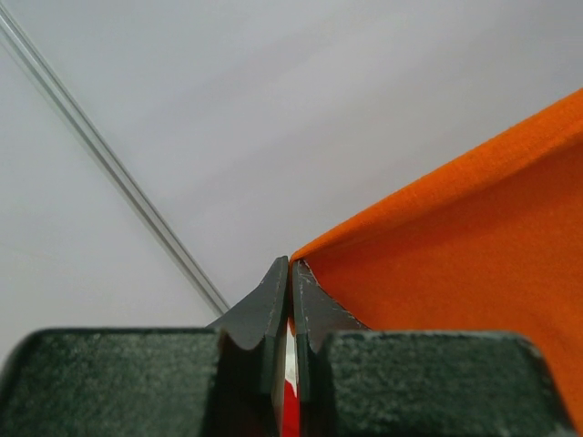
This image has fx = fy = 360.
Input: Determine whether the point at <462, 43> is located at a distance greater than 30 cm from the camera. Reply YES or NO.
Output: YES
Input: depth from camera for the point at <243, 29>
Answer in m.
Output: The distance between the lens and the point at <243, 29> is 0.630 m.
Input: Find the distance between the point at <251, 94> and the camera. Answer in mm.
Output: The point at <251, 94> has a depth from the camera of 677 mm.
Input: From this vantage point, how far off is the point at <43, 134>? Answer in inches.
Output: The camera is separated from the point at <43, 134> by 25.5 in.
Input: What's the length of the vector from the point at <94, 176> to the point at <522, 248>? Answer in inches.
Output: From the point at <94, 176> to the point at <522, 248> it is 28.5 in.
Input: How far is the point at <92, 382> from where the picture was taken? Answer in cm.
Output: The distance from the camera to the point at <92, 382> is 3.1 cm.
